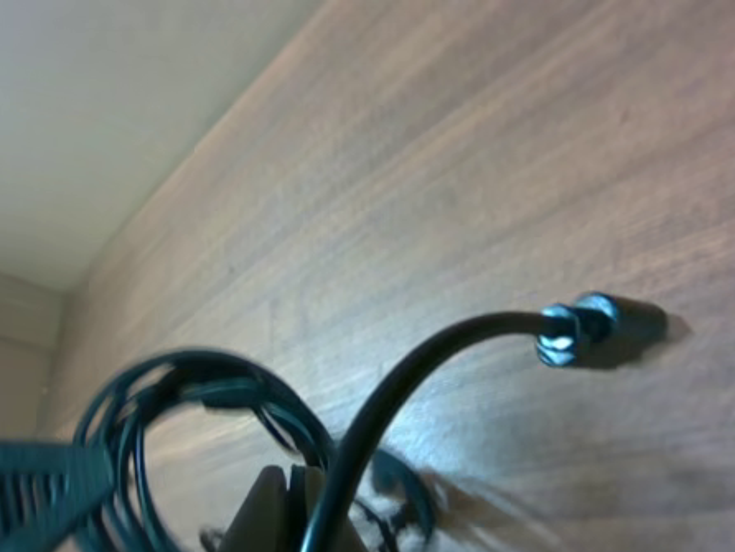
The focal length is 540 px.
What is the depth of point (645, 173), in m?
0.222
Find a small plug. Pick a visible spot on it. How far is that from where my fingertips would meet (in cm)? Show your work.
Where the fingertips would meet: pixel (293, 491), depth ≈ 9.5 cm
Small plug: pixel (620, 327), depth ≈ 20.3 cm
Ahead = object depth - fingertip depth = 20.3 - 9.5 = 10.8 cm
Right of the fingertips ≈ 12.5 cm
Down from the fingertips ≈ -2.3 cm
Distance = √(ahead² + right² + down²) = √(10.8² + 12.5² + (-2.3)²) = 16.7 cm
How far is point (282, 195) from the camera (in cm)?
45.5
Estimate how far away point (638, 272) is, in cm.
21.2
